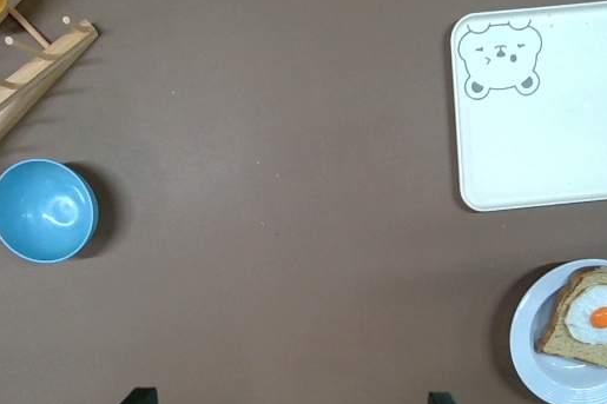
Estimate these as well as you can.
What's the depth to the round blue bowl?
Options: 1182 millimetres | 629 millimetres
629 millimetres
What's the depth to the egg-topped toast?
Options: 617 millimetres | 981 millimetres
617 millimetres
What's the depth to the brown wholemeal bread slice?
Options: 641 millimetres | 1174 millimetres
641 millimetres
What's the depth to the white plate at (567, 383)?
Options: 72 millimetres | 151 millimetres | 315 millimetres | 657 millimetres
657 millimetres
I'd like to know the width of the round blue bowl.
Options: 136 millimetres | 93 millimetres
136 millimetres
